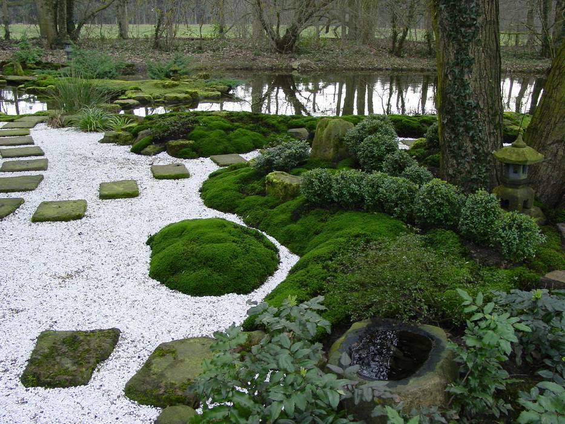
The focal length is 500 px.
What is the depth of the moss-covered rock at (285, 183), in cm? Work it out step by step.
Edges: (265, 184), (301, 184)
Actual size: about 35.5 cm
Size in pixels = 301 - 265 = 36 px
Distance from the camera = focal length * actual size / size in pixels = 500 * 35.5 / 36 = 493.1 cm
